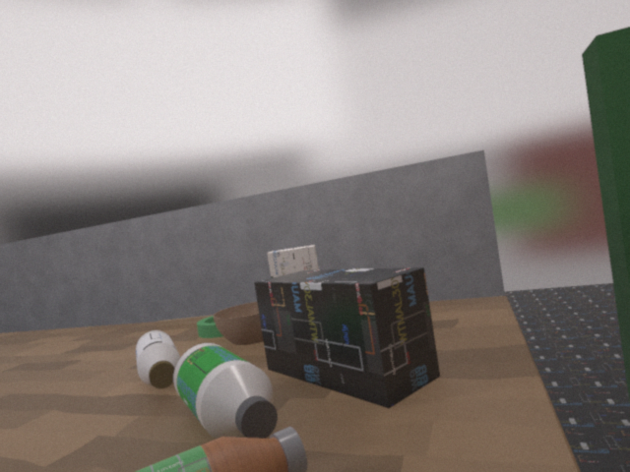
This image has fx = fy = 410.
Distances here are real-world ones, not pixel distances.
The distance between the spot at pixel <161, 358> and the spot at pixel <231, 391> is 21 centimeters.
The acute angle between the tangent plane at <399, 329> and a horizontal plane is 90 deg.
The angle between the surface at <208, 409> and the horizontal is 79 deg.
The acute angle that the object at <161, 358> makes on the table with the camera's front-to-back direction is 25 deg.
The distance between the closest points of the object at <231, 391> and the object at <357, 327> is 6 centimeters.
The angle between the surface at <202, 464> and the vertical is 63 deg.
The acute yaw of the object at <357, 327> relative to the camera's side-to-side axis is 50 deg.
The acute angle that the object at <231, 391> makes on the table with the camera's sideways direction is 59 deg.
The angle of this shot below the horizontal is 1 deg.
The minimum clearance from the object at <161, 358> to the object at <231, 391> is 6 centimeters.
